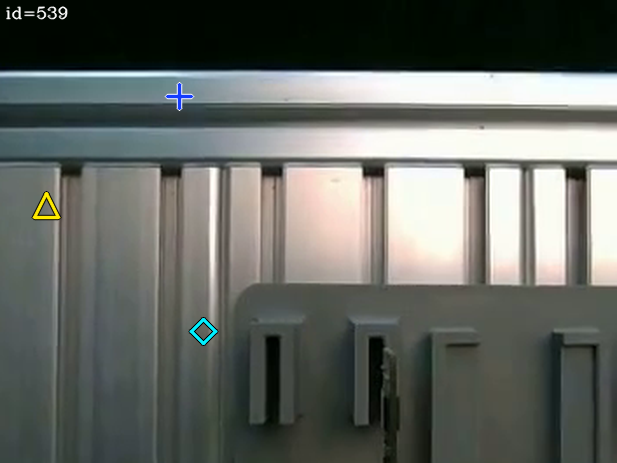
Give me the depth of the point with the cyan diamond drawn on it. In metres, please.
0.268 m
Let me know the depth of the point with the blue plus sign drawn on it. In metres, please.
0.280 m
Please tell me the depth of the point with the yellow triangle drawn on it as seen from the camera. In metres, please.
0.277 m
